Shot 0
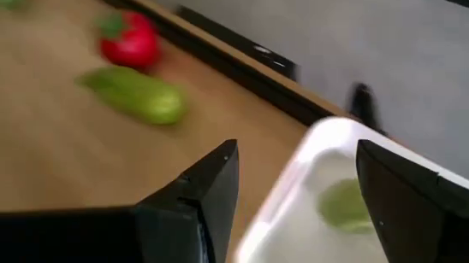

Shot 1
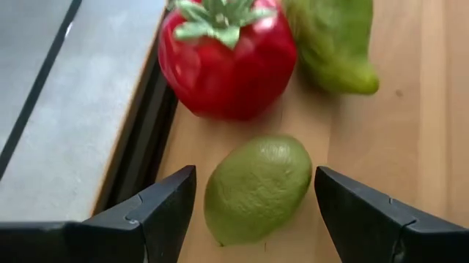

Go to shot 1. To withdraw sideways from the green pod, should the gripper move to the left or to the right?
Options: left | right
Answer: left
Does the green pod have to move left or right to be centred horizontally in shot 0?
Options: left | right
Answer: right
